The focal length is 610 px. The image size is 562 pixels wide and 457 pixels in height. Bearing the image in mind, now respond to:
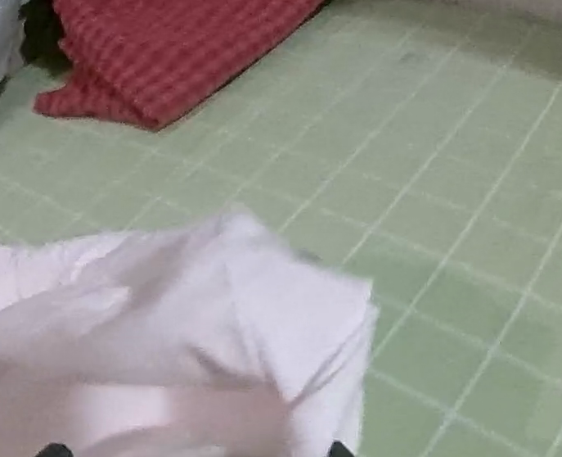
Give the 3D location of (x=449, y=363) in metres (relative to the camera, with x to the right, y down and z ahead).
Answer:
(0.079, 0.060, 0.267)

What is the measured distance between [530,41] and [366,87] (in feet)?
0.490

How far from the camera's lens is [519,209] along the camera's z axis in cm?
32.4

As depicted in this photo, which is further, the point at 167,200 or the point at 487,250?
the point at 167,200

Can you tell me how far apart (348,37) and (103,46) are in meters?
0.203

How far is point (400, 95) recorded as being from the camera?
1.384 ft

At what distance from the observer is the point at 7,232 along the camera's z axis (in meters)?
0.406

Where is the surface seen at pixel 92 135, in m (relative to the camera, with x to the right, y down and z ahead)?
(-0.150, -0.077, 0.471)

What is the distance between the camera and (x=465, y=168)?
1.170ft

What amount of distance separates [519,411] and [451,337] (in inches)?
1.98

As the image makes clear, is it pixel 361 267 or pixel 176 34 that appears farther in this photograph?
pixel 176 34

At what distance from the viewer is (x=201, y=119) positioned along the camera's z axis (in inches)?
17.68

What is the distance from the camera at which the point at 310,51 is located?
488 mm

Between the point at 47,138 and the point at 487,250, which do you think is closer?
the point at 487,250

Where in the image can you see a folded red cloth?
(193,7)

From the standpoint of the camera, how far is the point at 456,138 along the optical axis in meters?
0.376

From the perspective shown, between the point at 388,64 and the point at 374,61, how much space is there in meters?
0.012

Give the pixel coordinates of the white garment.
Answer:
(54, 358)

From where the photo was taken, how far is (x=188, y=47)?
465 millimetres
